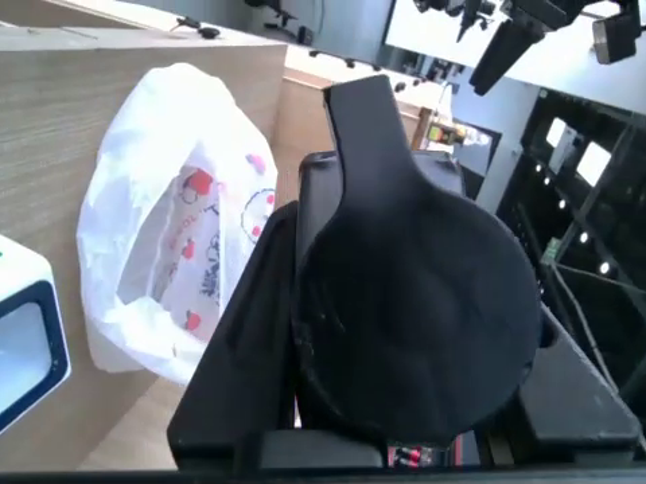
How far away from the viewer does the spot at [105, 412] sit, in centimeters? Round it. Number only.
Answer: 54
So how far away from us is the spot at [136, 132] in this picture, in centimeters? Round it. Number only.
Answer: 38
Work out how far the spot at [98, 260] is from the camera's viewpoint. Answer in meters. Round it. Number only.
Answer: 0.35
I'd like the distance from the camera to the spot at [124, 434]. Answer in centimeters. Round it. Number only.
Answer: 57
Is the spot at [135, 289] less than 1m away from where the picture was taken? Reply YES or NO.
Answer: YES.
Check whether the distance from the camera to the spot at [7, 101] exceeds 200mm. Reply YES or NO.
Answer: YES.
